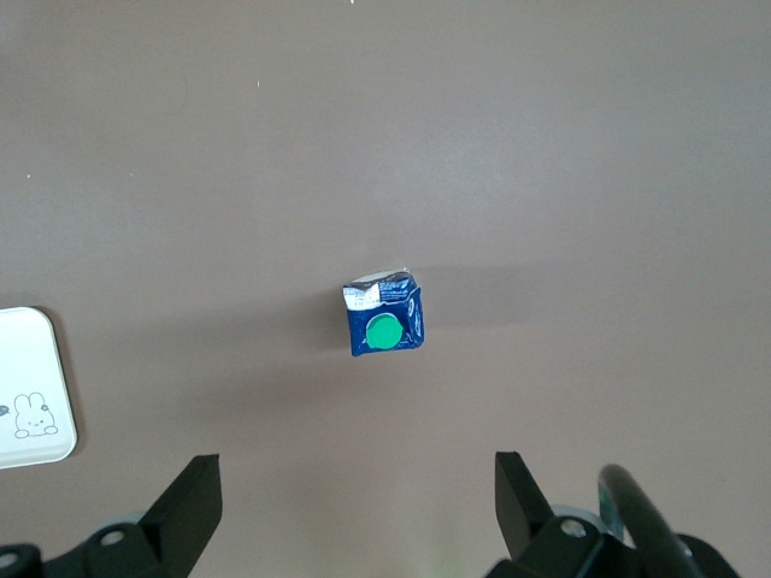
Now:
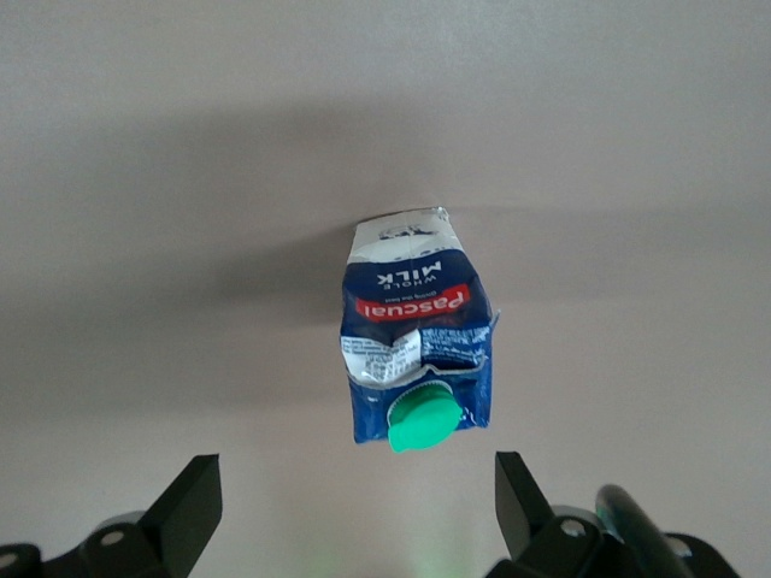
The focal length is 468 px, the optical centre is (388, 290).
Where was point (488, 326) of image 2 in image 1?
[408, 280]
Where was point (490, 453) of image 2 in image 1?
[459, 449]
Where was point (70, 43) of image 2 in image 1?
[204, 190]
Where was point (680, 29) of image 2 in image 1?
[522, 166]
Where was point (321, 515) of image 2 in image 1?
[335, 514]
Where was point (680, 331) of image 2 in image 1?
[573, 344]
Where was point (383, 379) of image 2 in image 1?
[362, 305]
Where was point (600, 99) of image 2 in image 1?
[488, 202]
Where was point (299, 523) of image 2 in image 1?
[318, 522]
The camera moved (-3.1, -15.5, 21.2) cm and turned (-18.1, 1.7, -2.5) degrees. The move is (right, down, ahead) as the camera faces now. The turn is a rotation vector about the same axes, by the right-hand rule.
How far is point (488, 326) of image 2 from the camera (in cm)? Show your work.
In image 1: (408, 280)
Lens distortion: small
Without the rotation = (408, 280) rotated by (18.1, -1.7, 2.5) degrees = (399, 127)
Parallax in y = 127 − 326 = -199 px
Pixels from centre = 127 − 290 = -163 px
Depth = (focal length × move down − pixels from centre × move ahead) ÷ parallax = (468 × (-15.5) − (-163) × 21.2) ÷ (-199) = (-7254 − (-3455.6)) ÷ (-199) = -3798.4 ÷ (-199) = 19.1 cm
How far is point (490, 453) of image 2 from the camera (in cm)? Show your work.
In image 1: (459, 449)
Lens distortion: small
Without the rotation = (459, 449) rotated by (18.1, -1.7, 2.5) degrees = (438, 298)
Parallax in y = 298 − 453 = -155 px
Pixels from centre = 298 − 290 = 8 px
Depth = (focal length × move down − pixels from centre × move ahead) ÷ parallax = (468 × (-15.5) − 8 × 21.2) ÷ (-155) = (-7254 − 169.6) ÷ (-155) = -7423.6 ÷ (-155) = 47.9 cm
